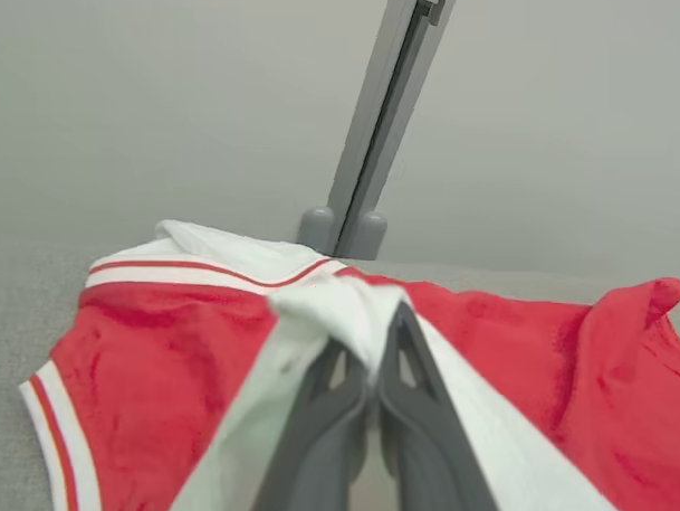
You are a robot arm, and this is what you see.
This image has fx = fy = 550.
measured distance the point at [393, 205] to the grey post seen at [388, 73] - 17 centimeters.
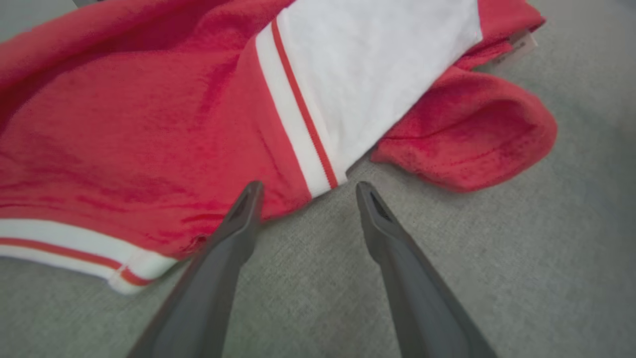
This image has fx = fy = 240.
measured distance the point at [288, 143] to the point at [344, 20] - 7 centimeters.
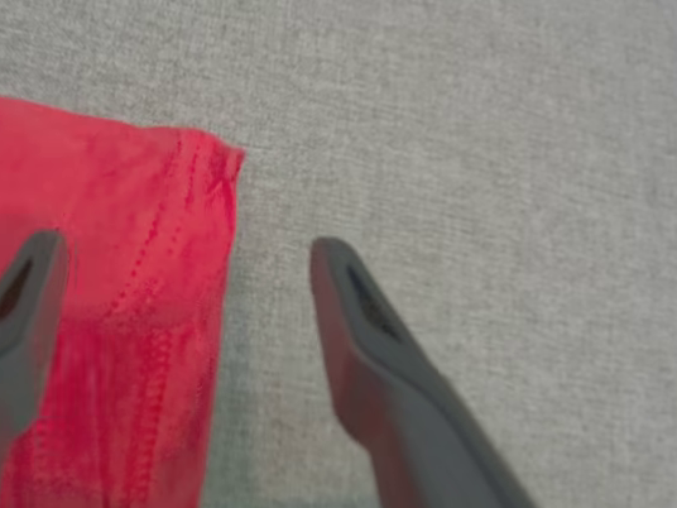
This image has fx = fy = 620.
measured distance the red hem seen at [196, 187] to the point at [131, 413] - 5 centimeters.
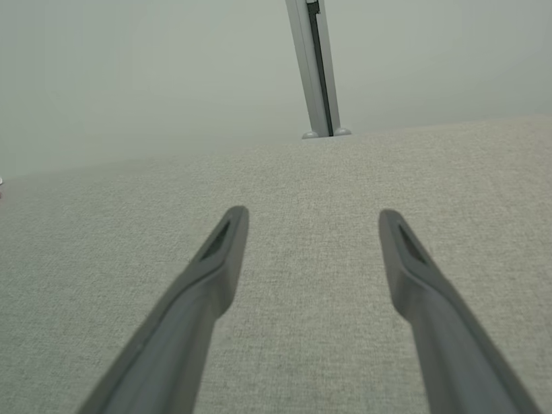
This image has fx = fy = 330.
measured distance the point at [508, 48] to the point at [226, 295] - 69 centimeters.
